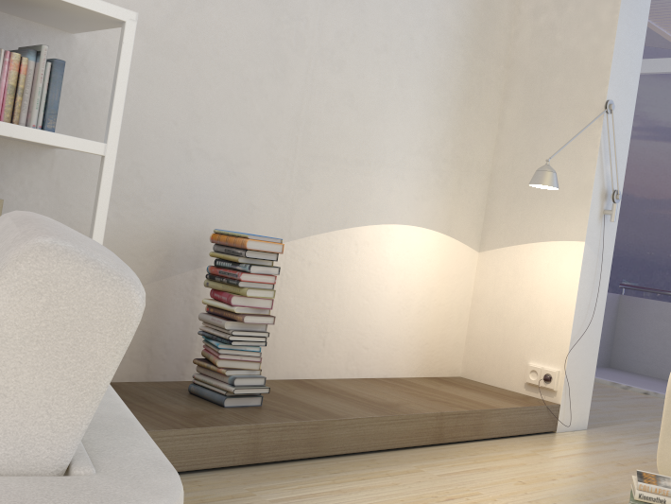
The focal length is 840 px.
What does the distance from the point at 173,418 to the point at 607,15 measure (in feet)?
11.0

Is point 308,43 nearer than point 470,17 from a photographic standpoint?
Yes

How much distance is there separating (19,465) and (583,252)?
4139 mm

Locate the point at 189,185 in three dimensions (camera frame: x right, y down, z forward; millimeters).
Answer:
(-636, -289, 3661)

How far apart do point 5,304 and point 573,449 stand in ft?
12.7

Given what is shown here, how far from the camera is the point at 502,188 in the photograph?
5.12 metres

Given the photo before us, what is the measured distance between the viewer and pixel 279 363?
4146mm

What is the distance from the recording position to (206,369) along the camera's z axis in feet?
11.5

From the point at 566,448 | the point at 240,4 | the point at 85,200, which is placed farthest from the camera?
the point at 566,448

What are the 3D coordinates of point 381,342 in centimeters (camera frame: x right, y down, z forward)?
(26, 50, 466)

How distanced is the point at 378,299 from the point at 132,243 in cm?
157

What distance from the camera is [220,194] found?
3782 mm

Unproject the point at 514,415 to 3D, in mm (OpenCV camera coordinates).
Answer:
(937, 855, 4382)

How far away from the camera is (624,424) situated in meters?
5.35

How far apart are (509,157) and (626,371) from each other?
4042 millimetres

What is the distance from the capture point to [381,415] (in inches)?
144

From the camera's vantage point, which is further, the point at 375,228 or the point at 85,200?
the point at 375,228

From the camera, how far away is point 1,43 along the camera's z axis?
3033 mm

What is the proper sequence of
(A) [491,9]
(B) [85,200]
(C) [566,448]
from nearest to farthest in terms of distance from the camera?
(B) [85,200] < (C) [566,448] < (A) [491,9]

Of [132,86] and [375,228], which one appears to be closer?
[132,86]

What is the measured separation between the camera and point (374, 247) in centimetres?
453

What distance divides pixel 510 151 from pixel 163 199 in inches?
94.4

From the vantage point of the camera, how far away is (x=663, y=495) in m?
3.09
